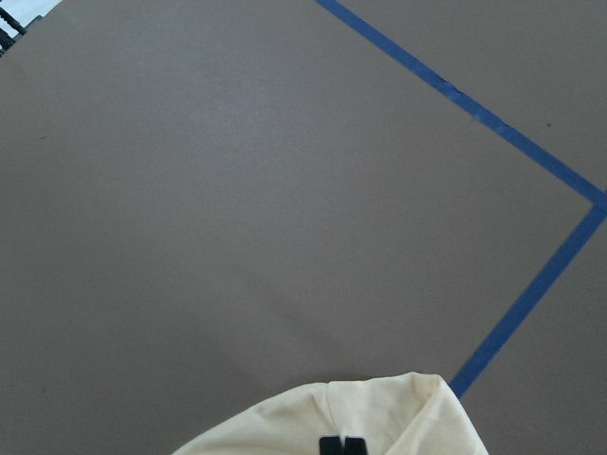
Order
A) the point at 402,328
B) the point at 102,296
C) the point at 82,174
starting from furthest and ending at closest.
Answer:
1. the point at 82,174
2. the point at 102,296
3. the point at 402,328

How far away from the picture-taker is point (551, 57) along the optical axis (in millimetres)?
299

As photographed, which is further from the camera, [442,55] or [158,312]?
[442,55]

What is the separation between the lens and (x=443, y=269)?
274 millimetres

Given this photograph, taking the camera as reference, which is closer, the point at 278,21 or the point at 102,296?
the point at 102,296

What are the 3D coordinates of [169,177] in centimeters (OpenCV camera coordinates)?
(-9.4, -3.4, 30.5)

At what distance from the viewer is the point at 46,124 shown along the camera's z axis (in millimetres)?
323

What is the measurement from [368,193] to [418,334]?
0.094 m

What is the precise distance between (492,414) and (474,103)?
0.197 m

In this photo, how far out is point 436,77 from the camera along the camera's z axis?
0.995ft

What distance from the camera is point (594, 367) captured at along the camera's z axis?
25.4cm

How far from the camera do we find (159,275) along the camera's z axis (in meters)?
0.288

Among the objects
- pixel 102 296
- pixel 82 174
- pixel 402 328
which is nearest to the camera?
pixel 402 328

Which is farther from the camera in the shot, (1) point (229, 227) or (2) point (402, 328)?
(1) point (229, 227)

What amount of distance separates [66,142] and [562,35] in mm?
359

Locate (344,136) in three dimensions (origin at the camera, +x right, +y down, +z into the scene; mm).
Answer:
(27, -62, 300)

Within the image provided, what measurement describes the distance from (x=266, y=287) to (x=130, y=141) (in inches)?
5.73

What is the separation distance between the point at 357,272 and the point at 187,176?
0.134 m

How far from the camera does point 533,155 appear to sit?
11.20 inches

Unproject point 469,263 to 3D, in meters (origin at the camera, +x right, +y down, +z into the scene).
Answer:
(0.102, 0.023, 0.274)

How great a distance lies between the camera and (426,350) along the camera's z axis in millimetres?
265

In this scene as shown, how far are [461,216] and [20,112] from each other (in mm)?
327

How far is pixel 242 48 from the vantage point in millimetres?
323
